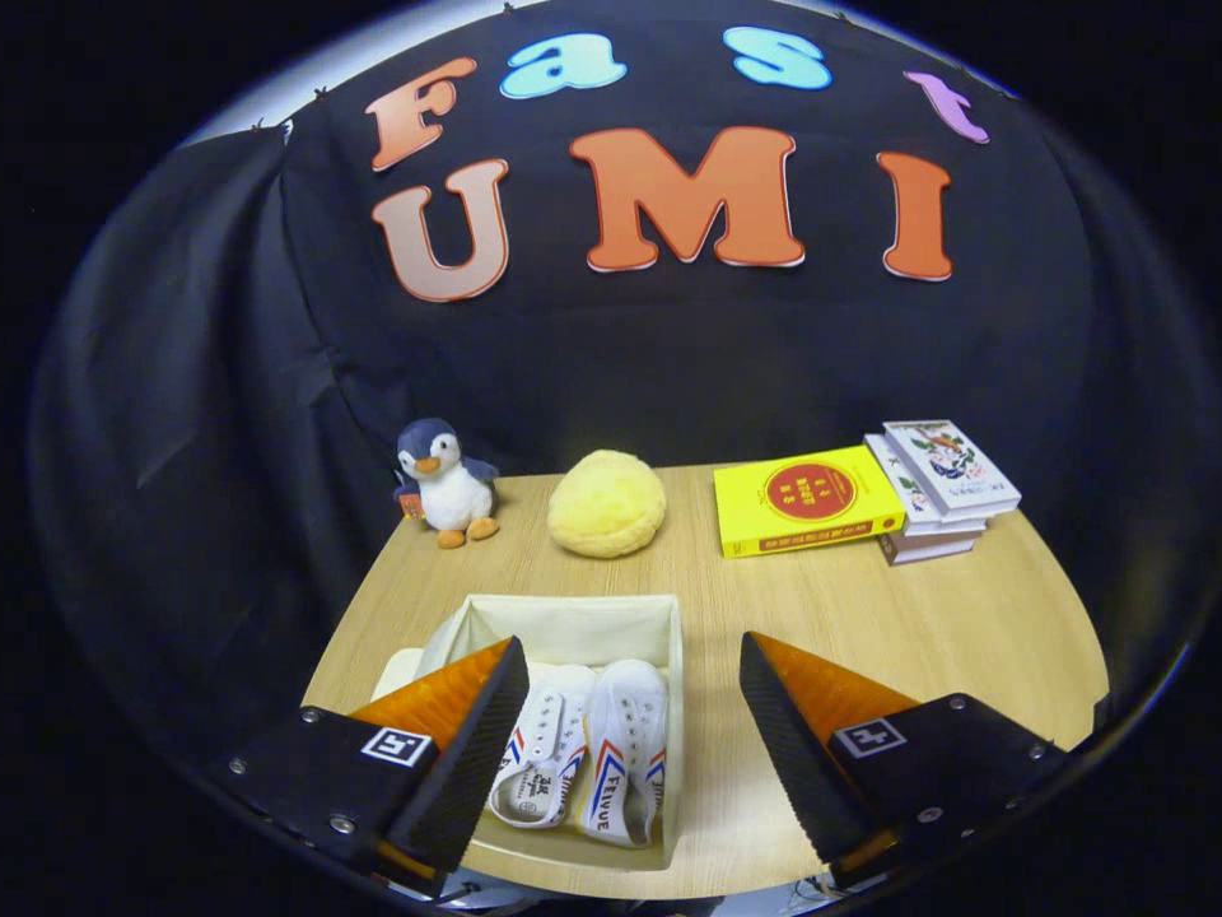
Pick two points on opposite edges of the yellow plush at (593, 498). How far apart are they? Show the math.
True size: about 14.6 cm
Endpoints: (560, 482), (656, 530)
Size in pixels = sqrt((656 - 560)^2 + (530 - 482)^2) = 107 px
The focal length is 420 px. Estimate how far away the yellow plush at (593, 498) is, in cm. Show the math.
Distance = focal length * true size / size in pixels = 420 * 14.6 / 107 = 57.3 cm
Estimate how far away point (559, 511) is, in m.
0.538
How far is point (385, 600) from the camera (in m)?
0.535
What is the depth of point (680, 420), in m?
0.789
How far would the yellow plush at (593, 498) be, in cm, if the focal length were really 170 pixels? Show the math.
Distance = focal length * true size / size in pixels = 170 * 14.6 / 107 = 23.2 cm
